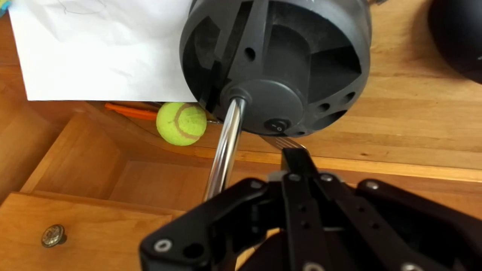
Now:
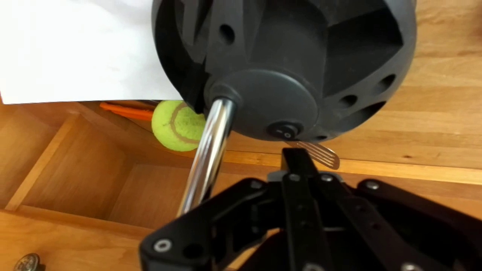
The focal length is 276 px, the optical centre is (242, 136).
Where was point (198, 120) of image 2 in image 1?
[197, 119]
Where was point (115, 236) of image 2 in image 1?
[127, 211]
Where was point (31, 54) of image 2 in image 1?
[55, 59]
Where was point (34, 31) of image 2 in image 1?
[61, 40]
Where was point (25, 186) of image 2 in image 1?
[36, 174]
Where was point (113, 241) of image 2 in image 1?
[126, 215]
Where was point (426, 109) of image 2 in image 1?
[375, 115]
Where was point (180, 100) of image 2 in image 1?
[181, 102]
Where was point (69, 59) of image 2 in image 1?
[89, 64]
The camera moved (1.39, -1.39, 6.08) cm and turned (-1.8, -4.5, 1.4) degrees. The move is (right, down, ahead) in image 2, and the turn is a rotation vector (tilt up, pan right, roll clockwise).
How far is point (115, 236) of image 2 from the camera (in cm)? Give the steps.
Match in image 1: (127, 211)
Lens distortion: small
Corrected for the turn = (127, 211) rotated by (1.8, 4.5, -1.4) degrees = (154, 202)
Disparity in x = 154 - 115 = 39 px
Pixels from centre = 154 - 242 = -88 px
Depth = (focal length · move right - pixels from centre · move ahead) / disparity = (276 · 1.39 - (-88) · 6.08) / 39 = (383.64 - (-535.04)) / 39 = 918.68 / 39 = 23.6 cm
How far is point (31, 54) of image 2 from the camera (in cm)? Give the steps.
Match in image 1: (55, 59)
Lens distortion: small
Corrected for the turn = (55, 59) rotated by (1.8, 4.5, -1.4) degrees = (82, 58)
Disparity in x = 82 - 31 = 51 px
Pixels from centre = 82 - 242 = -160 px
Depth = (focal length · move right - pixels from centre · move ahead) / disparity = (276 · 1.39 - (-160) · 6.08) / 51 = (383.64 - (-972.8)) / 51 = 1356.44 / 51 = 26.6 cm
